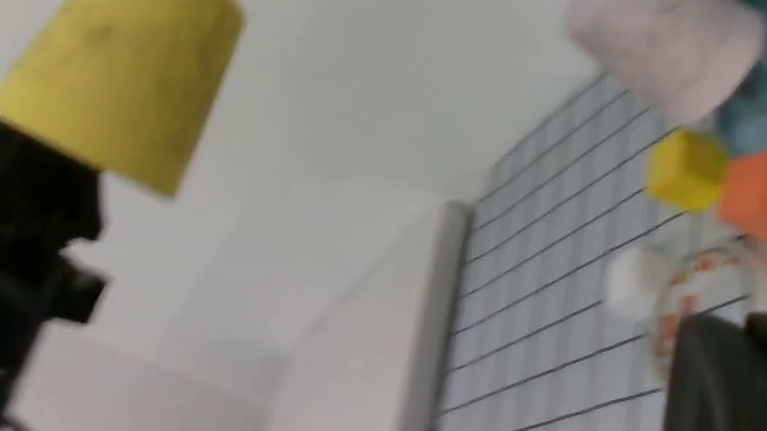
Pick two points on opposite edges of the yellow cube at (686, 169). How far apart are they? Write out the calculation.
Physical size ≈ 4.4 cm
Endpoints: (677, 207), (695, 134)
Apparent size = √((695 - 677)² + (207 - 134)²) = 75 px
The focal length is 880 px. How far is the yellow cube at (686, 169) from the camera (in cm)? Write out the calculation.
Distance from the camera = focal length × physical size / apparent size = 880 × 4.4 / 75 = 51.6 cm
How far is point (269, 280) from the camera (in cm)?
120.6
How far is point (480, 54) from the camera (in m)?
0.80
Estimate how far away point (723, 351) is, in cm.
10.0
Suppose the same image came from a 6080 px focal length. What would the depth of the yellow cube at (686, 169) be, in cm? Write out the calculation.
Distance from the camera = focal length × physical size / apparent size = 6080 × 4.4 / 75 = 356.7 cm
